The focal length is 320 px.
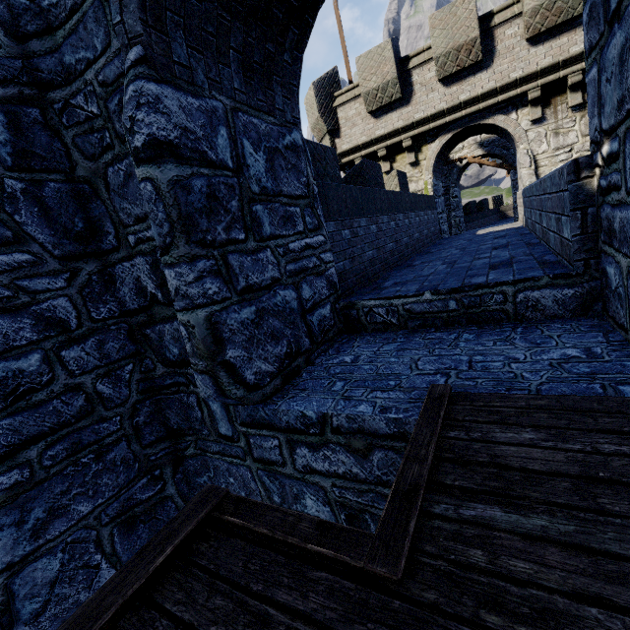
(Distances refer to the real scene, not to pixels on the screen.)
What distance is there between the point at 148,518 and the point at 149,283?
8.59 ft

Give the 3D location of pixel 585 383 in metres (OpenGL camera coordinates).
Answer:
(1.82, -0.46, -2.12)

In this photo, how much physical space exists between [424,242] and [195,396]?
8604 mm

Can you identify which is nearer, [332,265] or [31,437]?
[31,437]

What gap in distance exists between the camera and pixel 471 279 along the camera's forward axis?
3.96 metres

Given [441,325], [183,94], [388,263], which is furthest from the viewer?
[388,263]

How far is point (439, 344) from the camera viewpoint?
3.35 m

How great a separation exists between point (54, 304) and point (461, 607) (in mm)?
3709

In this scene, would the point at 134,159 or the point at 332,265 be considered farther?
the point at 332,265

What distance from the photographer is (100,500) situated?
3160 mm

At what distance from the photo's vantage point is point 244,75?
10.3 feet

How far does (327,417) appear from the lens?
260cm

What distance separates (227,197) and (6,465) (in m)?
2.91

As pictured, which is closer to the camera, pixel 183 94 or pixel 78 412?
pixel 183 94

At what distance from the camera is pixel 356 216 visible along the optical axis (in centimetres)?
541

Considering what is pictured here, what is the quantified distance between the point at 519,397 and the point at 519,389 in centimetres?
15

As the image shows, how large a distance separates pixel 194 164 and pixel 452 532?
290cm

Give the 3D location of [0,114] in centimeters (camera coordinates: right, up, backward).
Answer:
(-280, 178, -280)

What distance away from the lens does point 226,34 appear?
2.85 metres

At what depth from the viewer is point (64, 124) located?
3016 millimetres

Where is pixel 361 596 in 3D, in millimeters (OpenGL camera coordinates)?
(174, -1044, -1170)

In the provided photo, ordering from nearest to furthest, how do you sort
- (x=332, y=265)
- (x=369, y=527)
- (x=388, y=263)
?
(x=369, y=527) < (x=332, y=265) < (x=388, y=263)

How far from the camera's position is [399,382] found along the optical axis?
2.76 m
